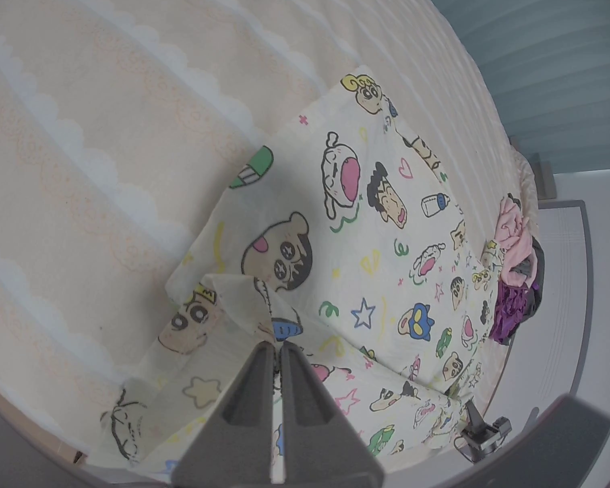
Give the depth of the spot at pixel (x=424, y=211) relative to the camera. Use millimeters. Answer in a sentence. The spot at pixel (x=424, y=211) appears at a camera distance of 210 mm.
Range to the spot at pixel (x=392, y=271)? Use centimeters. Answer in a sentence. The range from the camera to the spot at pixel (x=392, y=271) is 18.0 cm.
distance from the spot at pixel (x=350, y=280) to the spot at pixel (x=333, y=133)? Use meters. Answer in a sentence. A string stretched from the spot at pixel (x=350, y=280) to the spot at pixel (x=333, y=133) would measure 0.108 m.
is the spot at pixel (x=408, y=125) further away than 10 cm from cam Yep
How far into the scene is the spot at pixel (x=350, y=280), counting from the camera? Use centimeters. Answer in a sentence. The range from the camera to the spot at pixel (x=350, y=280) is 15.2 cm.
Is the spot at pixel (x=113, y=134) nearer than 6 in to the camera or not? Yep
